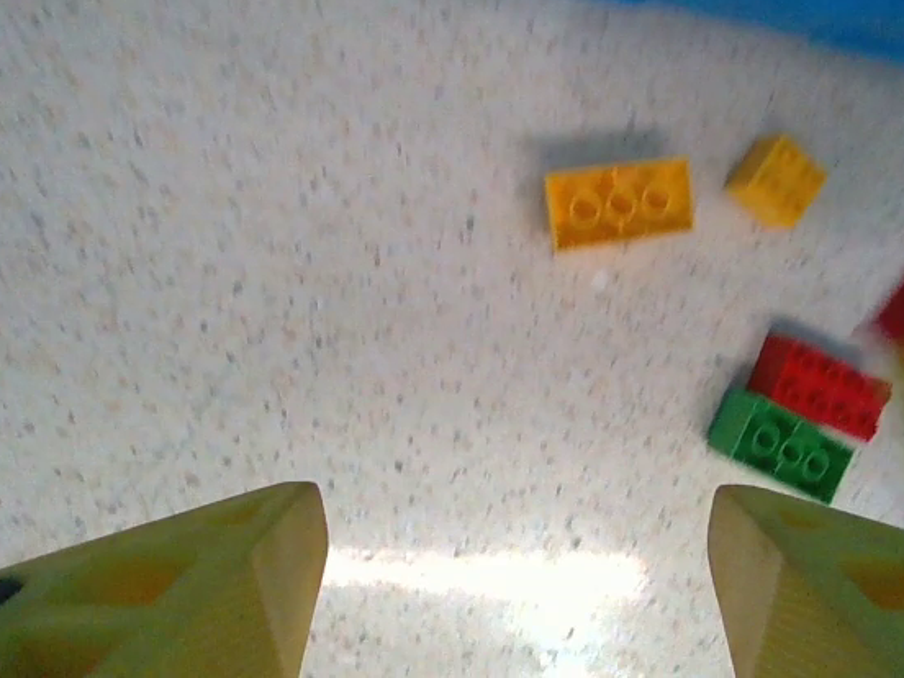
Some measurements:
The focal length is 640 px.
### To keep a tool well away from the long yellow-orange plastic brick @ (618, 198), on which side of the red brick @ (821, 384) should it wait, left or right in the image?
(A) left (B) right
B

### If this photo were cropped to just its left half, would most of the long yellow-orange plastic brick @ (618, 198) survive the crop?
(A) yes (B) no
B

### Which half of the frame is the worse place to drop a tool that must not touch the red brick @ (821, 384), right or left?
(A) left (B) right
B

